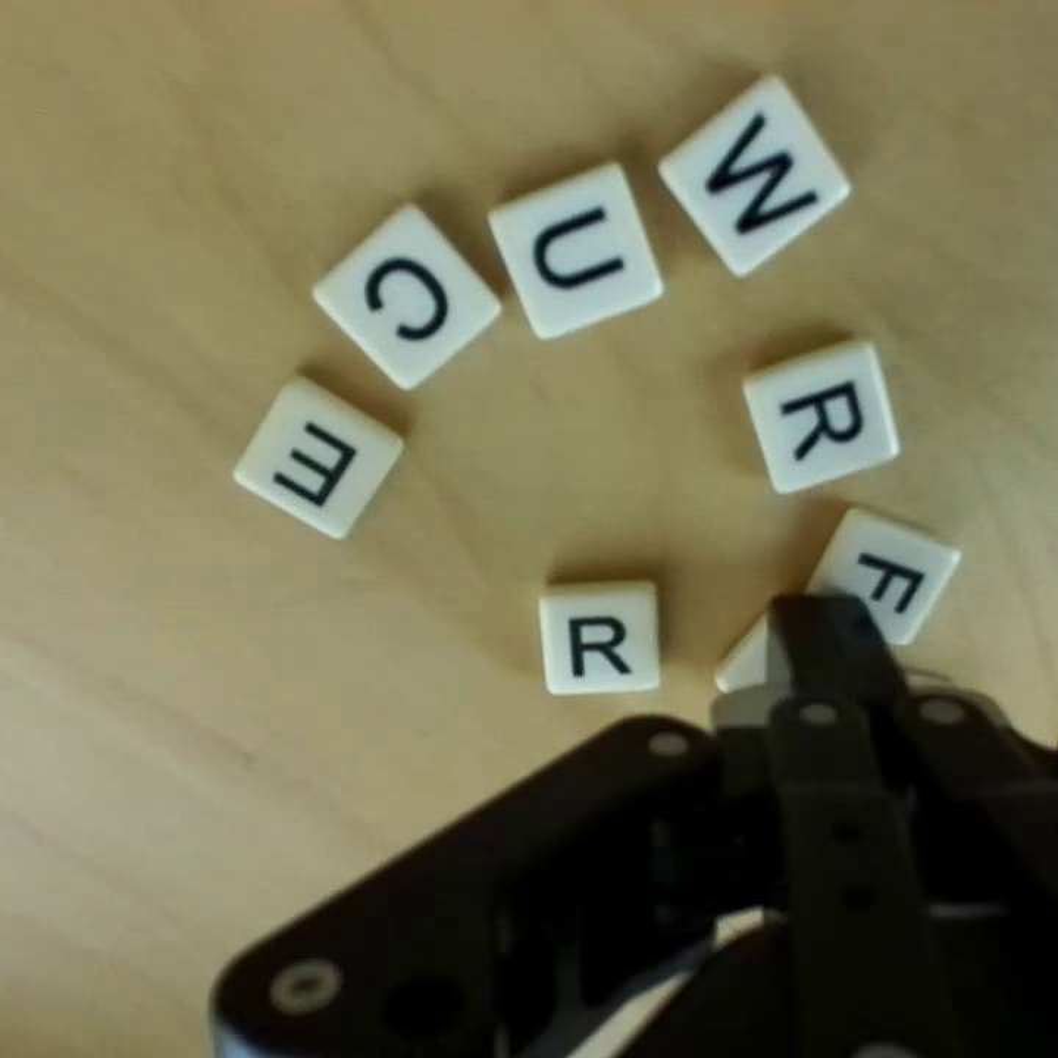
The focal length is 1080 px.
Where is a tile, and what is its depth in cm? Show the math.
Position in the image: (567, 232)
Endpoints: (551, 185), (603, 319)
Apparent size = √((603 − 551)² + (319 − 185)²) = 144 px
Real size ≈ 1.9 cm
Depth = focal length × real size / apparent size = 1080 × 1.9 / 144 = 14.2 cm
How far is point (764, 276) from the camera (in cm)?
15.0
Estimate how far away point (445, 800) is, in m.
0.187
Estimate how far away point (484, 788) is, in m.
0.186
